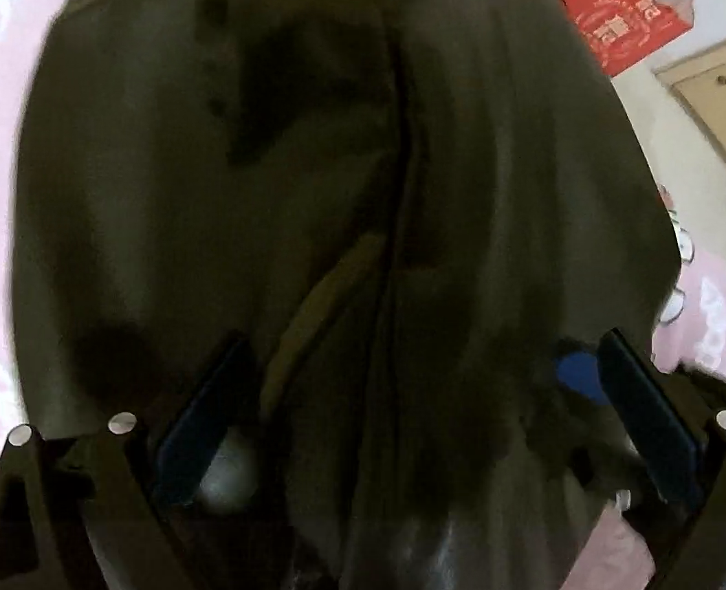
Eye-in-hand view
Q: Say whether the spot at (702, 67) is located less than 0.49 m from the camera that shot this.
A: No
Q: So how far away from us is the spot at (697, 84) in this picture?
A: Around 0.820 m
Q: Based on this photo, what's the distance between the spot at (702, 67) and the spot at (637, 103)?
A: Around 0.239 m
